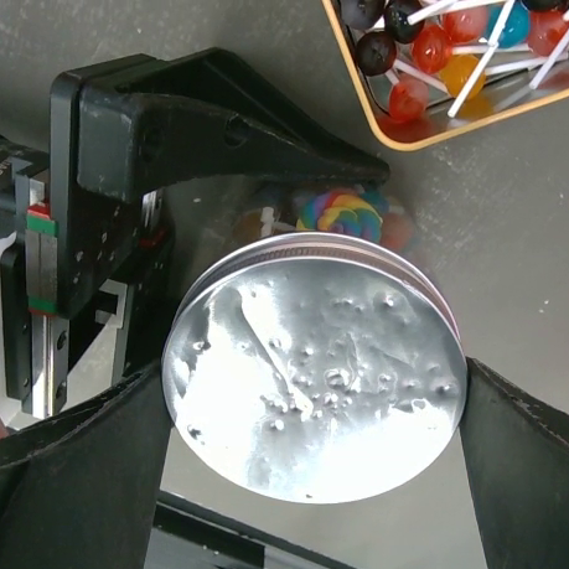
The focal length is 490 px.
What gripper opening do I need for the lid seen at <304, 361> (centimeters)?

Around 8.0 centimeters.

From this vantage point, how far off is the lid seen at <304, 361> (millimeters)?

Around 130 millimeters.

